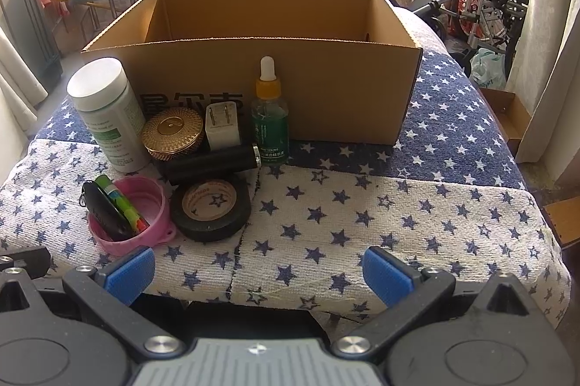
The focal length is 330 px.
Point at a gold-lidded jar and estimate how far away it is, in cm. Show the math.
Position in the image: (174, 131)
Edge pixels: (143, 143), (203, 122)
Size in the image = sqrt((203 - 143)**2 + (143 - 122)**2) = 64 px
True size ~ 5.9 cm
Distance = focal length * true size / size in the image = 330 * 5.9 / 64 = 30.4 cm
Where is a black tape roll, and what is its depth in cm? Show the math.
Position in the image: (208, 210)
Edge pixels: (171, 218), (250, 202)
Size in the image = sqrt((250 - 171)**2 + (218 - 202)**2) = 81 px
True size ~ 6.6 cm
Distance = focal length * true size / size in the image = 330 * 6.6 / 81 = 26.9 cm
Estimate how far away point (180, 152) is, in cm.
28.2
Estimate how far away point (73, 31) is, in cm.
176.9
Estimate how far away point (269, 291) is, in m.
0.23
